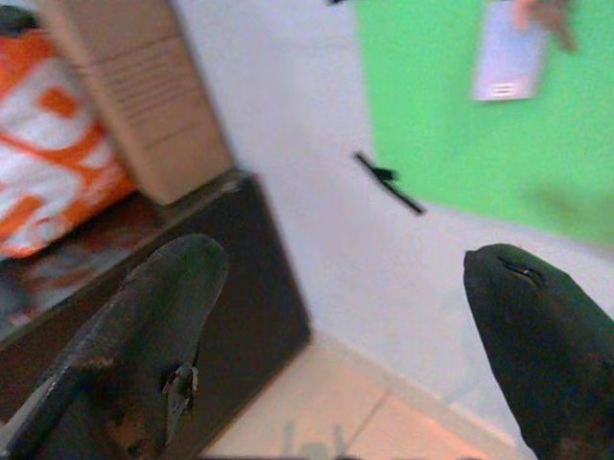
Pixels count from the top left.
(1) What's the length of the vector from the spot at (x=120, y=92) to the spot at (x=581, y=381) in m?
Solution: 0.71 m
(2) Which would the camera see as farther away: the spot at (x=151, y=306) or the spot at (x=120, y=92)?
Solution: the spot at (x=120, y=92)
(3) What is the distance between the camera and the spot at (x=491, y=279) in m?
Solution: 0.08 m
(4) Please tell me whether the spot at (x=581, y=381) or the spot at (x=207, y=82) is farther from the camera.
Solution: the spot at (x=207, y=82)
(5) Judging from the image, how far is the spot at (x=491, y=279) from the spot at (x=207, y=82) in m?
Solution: 0.72 m
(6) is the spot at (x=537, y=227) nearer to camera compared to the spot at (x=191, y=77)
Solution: yes
